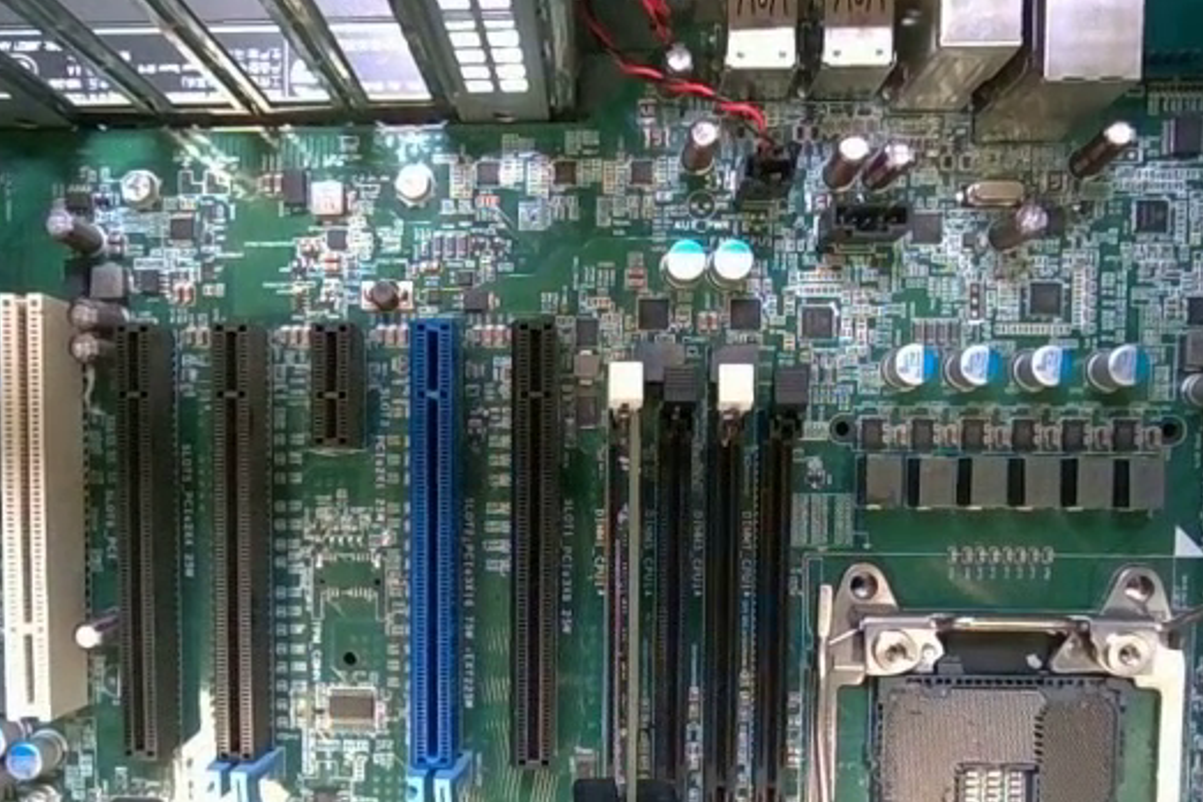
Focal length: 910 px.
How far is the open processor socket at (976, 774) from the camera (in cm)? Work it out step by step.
Real span ≈ 7.7 cm
Edges: (810, 773), (1181, 776)
Span in pixels = √((1181 − 810)² + (776 − 773)²) = 371 px
Distance from the camera = focal length × real span / span in pixels = 910 × 7.7 / 371 = 18.9 cm
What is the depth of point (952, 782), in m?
0.186
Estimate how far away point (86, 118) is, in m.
0.187
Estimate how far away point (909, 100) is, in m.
0.177
